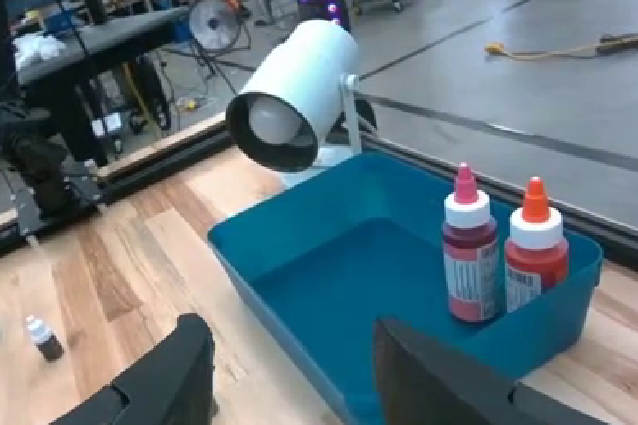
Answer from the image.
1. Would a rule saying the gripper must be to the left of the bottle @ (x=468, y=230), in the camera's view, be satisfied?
yes
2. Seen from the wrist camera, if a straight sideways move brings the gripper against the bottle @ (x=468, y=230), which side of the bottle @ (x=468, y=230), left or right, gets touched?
left
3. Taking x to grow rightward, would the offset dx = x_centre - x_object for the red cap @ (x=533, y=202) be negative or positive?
negative
